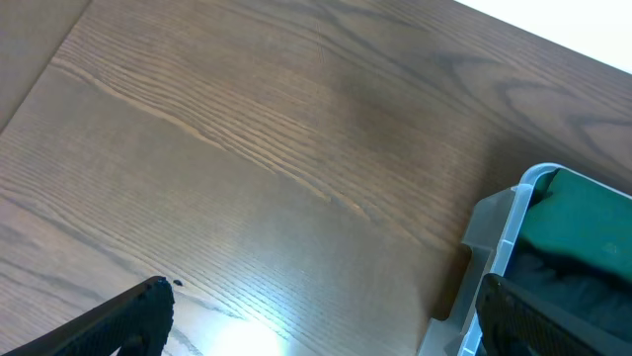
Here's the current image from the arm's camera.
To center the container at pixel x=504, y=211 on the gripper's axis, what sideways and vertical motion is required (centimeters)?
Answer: Move the gripper 18.7 cm to the right and 9.7 cm down.
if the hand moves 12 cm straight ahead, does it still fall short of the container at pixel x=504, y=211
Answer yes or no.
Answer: Yes.
